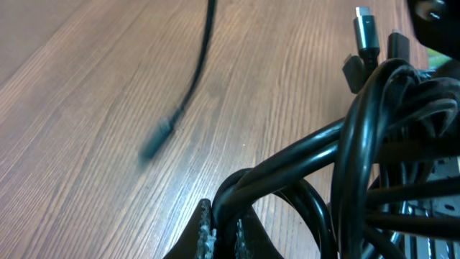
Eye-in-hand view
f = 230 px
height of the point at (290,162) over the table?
It's 27.2 centimeters up.

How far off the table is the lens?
It's 34.4 centimeters up.

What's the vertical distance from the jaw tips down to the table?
The drop is 24.5 centimeters.

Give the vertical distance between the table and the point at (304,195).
Its height is 25.3 centimeters.

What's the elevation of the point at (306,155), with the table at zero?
Its height is 27.4 centimeters.

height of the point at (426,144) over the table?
Its height is 25.9 centimeters.

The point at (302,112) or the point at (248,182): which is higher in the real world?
It's the point at (248,182).

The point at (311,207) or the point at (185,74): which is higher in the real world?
The point at (311,207) is higher.

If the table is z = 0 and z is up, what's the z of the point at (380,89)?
Its height is 28.9 centimeters.

